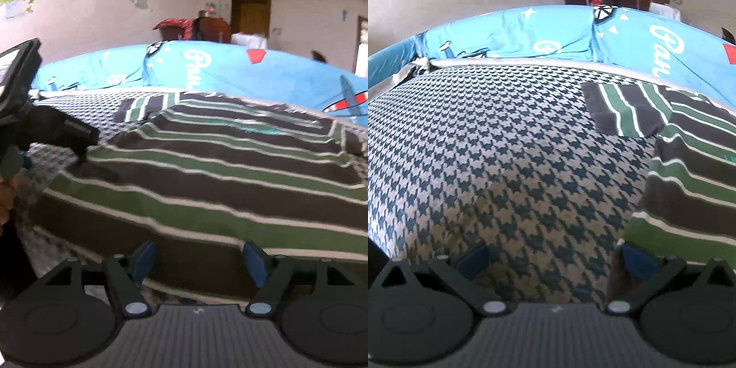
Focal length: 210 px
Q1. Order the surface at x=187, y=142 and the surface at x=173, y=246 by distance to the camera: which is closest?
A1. The surface at x=173, y=246

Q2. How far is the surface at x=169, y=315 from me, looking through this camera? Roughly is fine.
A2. Approx. 5 centimetres

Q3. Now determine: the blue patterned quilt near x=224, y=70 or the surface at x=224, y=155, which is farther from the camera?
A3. The blue patterned quilt near x=224, y=70

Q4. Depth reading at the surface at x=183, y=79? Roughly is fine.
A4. Approx. 59 centimetres

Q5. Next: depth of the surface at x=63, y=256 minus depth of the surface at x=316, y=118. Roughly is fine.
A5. Approx. -25 centimetres

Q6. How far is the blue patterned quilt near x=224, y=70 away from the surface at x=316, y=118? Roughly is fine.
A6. Approx. 29 centimetres

